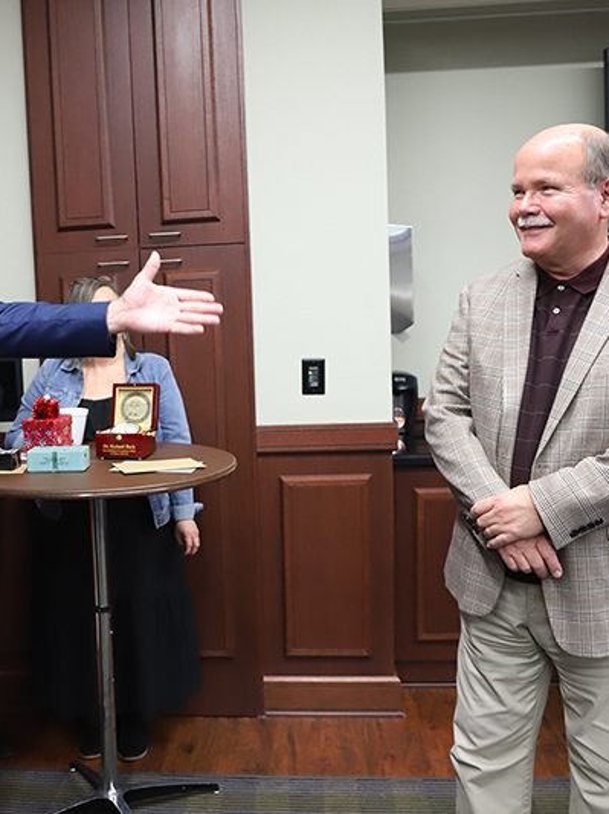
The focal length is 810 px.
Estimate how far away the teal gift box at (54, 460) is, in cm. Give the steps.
Endpoints: (27, 460), (90, 458)
Physical span ≈ 16.0 cm
Apparent span = √((90 − 27)² + (460 − 458)²) = 63 px
Distance from the camera = focal length × physical span ÷ apparent span = 810 × 16.0 ÷ 63 = 205.7 cm
